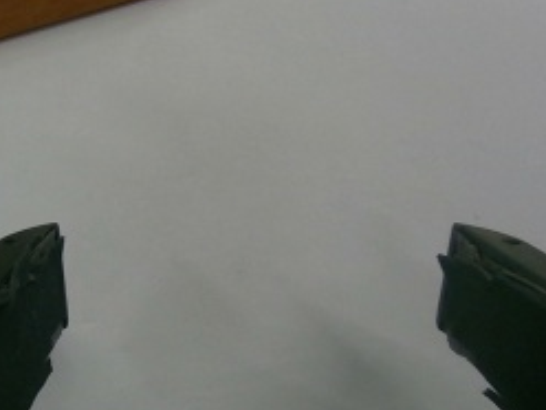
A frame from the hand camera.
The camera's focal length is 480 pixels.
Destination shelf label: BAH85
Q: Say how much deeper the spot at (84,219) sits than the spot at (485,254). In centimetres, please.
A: 4.9 cm
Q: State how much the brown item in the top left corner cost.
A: I can't tell what the brown item cost from a photo.
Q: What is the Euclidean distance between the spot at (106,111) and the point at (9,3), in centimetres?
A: 5.2 cm
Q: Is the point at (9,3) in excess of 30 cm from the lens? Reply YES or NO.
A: NO
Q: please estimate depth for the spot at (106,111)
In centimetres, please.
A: 15.6 cm
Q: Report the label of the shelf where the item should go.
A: The item should go to the shelf labelled BAH85.
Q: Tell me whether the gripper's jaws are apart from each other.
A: Yes, there is a wide gap between the two jaws.
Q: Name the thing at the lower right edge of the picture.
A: It is a dark gripper finger with a ragged, torn-looking edge.
